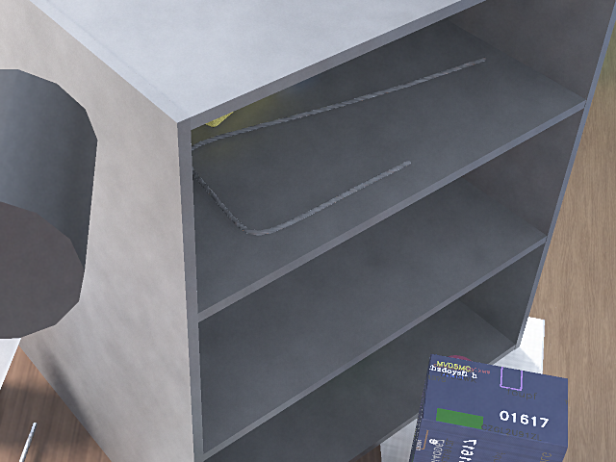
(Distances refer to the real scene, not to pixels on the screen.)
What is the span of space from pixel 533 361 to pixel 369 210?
362mm

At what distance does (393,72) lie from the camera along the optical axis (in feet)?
2.501

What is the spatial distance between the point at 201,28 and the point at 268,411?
28.5 centimetres

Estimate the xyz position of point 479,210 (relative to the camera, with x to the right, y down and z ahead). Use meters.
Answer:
(0.149, -0.018, 0.861)

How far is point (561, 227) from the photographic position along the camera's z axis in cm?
238.0

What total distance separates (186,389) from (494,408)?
0.221 meters

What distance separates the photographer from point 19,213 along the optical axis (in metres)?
0.387

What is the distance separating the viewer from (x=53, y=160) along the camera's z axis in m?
0.418

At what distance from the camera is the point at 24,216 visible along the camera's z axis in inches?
15.28

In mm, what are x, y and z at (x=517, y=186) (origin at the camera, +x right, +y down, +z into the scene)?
(177, -38, 843)

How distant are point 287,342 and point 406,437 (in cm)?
18.4

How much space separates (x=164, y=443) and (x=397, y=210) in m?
0.232

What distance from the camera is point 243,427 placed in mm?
678

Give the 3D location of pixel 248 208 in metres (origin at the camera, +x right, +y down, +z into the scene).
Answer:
(-0.038, -0.015, 0.637)

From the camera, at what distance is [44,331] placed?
2.684ft

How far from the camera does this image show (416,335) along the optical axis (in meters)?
0.936

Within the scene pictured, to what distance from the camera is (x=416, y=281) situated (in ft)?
2.599
